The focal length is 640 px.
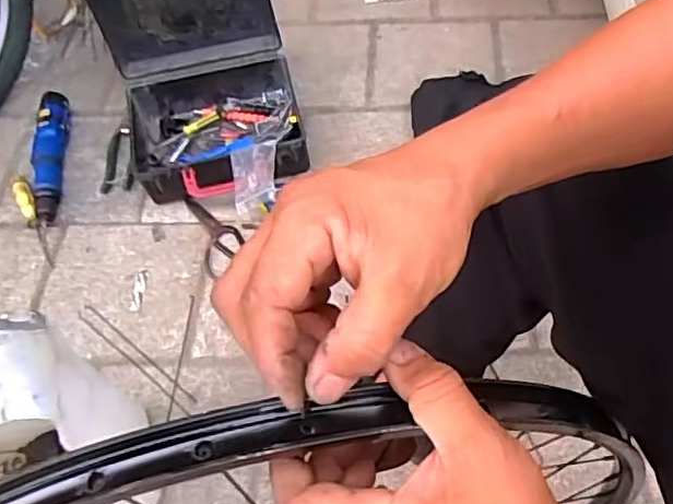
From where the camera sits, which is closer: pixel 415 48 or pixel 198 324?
pixel 198 324

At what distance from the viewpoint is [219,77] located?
1.161 meters

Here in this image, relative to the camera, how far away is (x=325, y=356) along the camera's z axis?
0.923 ft

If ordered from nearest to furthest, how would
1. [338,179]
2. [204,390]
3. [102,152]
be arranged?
[338,179] < [204,390] < [102,152]

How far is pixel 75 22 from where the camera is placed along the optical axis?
138.7 cm

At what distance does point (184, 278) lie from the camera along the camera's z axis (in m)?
1.050

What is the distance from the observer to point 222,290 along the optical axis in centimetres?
30.7

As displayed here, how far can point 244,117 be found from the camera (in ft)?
3.916

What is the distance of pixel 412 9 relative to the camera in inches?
52.32

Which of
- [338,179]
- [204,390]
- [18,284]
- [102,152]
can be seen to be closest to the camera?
[338,179]

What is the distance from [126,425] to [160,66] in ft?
2.097

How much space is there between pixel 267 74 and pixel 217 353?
510 millimetres

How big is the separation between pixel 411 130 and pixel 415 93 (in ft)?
0.249

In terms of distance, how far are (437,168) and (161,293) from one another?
807mm

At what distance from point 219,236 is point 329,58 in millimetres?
443

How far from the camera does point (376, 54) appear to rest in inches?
49.97

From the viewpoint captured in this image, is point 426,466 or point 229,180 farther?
point 229,180

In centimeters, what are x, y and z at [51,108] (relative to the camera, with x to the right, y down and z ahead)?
(-48.2, -24.7, 120.6)

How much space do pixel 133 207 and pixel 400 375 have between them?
2.991 feet

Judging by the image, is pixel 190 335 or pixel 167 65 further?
pixel 167 65

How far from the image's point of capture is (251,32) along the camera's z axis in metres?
1.167

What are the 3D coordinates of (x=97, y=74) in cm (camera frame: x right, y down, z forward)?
(-44.3, -33.6, 131.4)

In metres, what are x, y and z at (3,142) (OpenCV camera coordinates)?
(-0.576, -0.192, 1.244)
